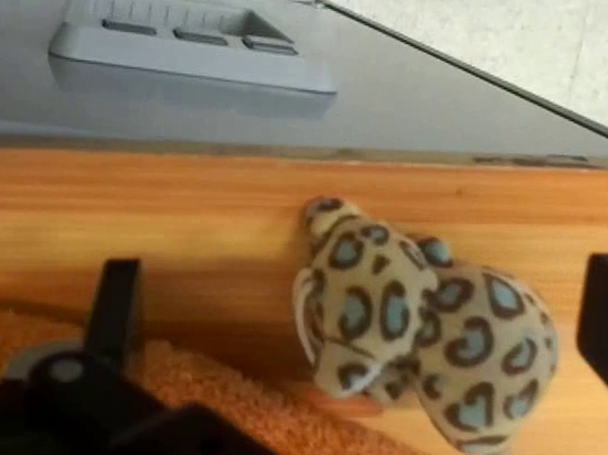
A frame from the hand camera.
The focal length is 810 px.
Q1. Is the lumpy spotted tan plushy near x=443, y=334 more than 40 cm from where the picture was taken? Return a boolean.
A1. False

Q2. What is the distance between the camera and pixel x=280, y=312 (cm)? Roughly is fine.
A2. 22 cm

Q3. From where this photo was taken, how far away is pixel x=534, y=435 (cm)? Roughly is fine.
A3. 25 cm

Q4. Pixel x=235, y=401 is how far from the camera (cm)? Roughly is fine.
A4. 20 cm

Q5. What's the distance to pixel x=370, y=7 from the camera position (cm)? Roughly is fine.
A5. 80 cm

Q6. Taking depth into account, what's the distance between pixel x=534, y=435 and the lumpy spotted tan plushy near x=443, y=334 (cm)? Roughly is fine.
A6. 8 cm

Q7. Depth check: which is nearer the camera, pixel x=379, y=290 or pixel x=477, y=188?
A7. Pixel x=379, y=290

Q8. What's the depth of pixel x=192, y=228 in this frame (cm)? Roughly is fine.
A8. 20 cm

